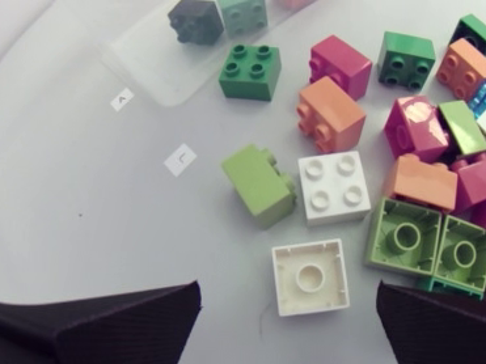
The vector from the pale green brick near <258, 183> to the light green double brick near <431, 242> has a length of 8.6 cm.
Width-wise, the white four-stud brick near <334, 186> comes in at 3.2 cm.
